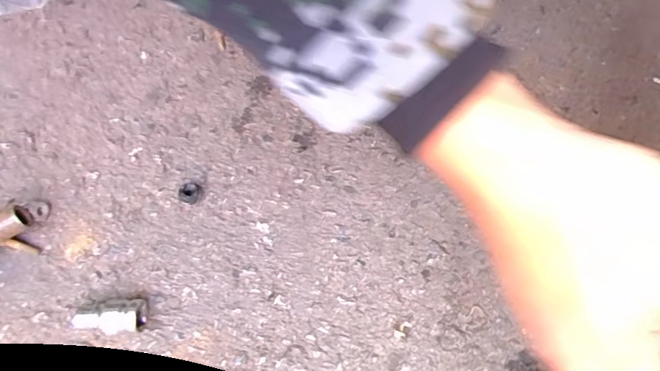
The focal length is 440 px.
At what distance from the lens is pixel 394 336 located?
29.4cm

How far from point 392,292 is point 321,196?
3.38 inches

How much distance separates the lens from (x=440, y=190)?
1.099 ft

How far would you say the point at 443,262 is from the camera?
31.6 cm

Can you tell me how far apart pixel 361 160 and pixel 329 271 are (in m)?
0.089

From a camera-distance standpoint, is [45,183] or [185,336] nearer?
[185,336]

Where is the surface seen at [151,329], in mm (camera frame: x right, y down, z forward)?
(-116, 94, 288)

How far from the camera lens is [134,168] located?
1.085 ft

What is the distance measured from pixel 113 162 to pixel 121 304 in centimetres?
11.2

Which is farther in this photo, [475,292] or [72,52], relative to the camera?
[72,52]

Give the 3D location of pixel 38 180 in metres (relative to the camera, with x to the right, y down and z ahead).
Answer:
(-0.212, -0.004, 0.322)

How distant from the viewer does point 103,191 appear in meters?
0.322

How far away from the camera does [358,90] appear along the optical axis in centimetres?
15.2

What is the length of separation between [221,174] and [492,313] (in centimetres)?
21.7

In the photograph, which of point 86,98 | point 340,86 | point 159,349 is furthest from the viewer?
point 86,98

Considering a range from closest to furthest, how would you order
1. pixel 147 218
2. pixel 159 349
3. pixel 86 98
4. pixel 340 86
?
pixel 340 86 → pixel 159 349 → pixel 147 218 → pixel 86 98

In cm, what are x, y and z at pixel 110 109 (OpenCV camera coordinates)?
(-17.3, -6.0, 35.0)

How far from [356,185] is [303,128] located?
63mm

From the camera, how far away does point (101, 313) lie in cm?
27.2

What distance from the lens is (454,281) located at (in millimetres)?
310

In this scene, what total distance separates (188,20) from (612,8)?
38.5cm

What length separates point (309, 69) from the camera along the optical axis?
15.4cm

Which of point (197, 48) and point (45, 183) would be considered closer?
point (45, 183)
